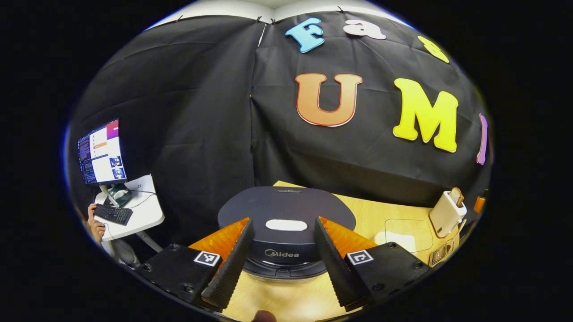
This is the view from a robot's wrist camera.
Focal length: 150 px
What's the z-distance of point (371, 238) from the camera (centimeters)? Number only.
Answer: 33.1
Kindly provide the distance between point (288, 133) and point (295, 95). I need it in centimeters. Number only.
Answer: 21.9
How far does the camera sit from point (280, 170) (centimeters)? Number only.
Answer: 75.7
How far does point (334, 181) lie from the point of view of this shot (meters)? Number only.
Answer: 0.615
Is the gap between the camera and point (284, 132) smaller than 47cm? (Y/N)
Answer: N
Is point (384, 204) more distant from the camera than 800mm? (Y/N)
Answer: N
